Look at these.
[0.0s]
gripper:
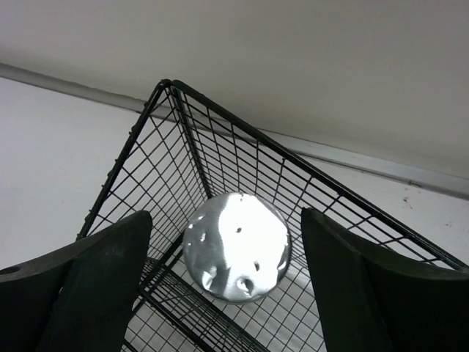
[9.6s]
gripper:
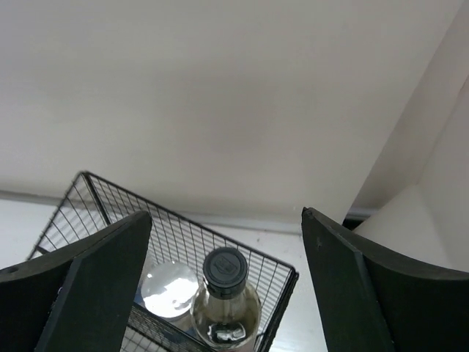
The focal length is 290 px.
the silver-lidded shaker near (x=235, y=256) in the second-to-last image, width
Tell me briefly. About 56 mm.
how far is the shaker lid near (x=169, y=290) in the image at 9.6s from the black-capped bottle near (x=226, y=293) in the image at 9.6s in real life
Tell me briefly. Estimated: 107 mm.
